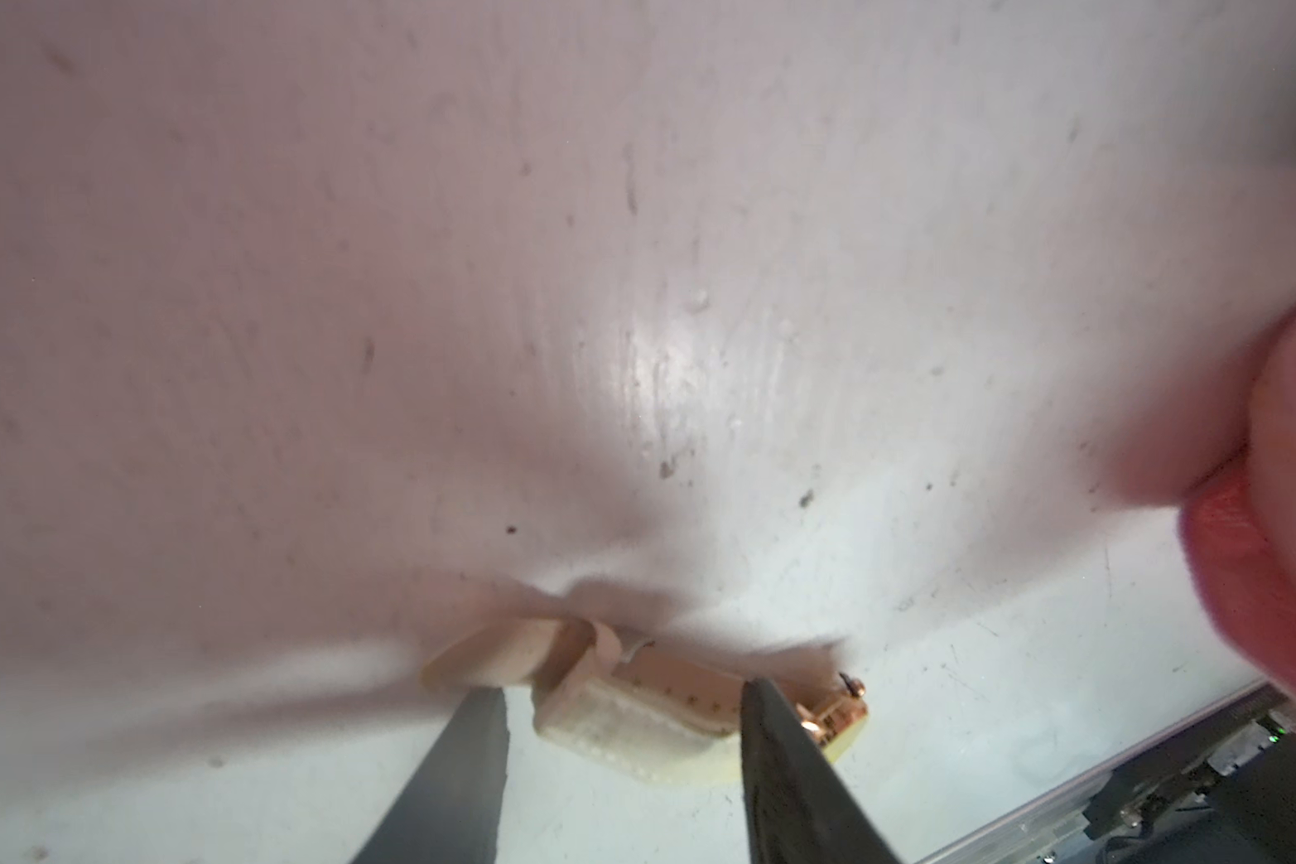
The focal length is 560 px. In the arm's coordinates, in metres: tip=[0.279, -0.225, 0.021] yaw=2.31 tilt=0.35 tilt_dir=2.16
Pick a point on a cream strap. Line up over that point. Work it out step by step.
Cream strap: pixel (629, 711)
Going straight down, the gripper lands at: (619, 709)
Error right in the image: about 0.001 m
Error up in the image: about 0.002 m
Image right, in the arm's axes = (cos(yaw), sin(yaw)) = (cos(2.31), sin(2.31)) = (-0.674, 0.739)
Image up, in the arm's axes = (-sin(yaw), cos(yaw)) = (-0.739, -0.674)
Move = error right * image right + error up * image up = 0.001 * (-0.674, 0.739) + 0.002 * (-0.739, -0.674) = (-0.002, -0.001) m
Target = tip + move = (0.279, -0.225) + (-0.002, -0.001) = (0.277, -0.226) m
Distance to move = sqrt((-0.002)^2 + (-0.001)^2) = 0.002 m
Already lined up (within 0.02 m)? 0.002 < 0.02, so yes
